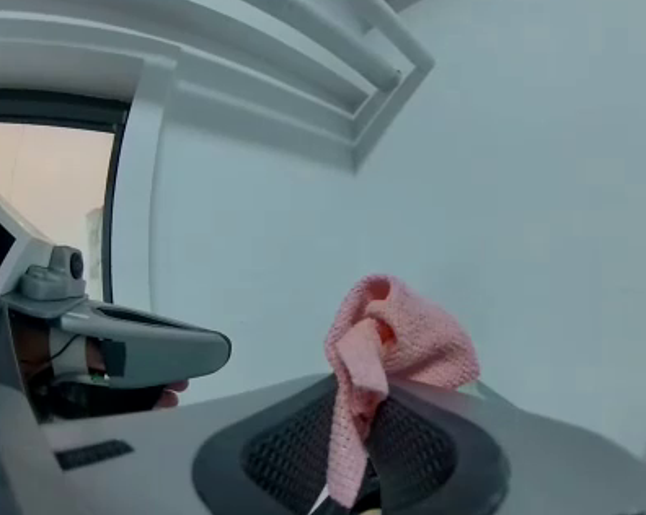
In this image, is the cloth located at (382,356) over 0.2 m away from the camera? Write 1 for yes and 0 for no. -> 0
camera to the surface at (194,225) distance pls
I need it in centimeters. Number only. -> 80.7
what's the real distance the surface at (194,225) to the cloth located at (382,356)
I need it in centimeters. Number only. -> 85.7
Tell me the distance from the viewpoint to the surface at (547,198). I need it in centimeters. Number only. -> 60.0
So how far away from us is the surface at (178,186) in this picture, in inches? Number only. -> 30.6
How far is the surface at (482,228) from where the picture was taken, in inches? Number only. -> 31.0
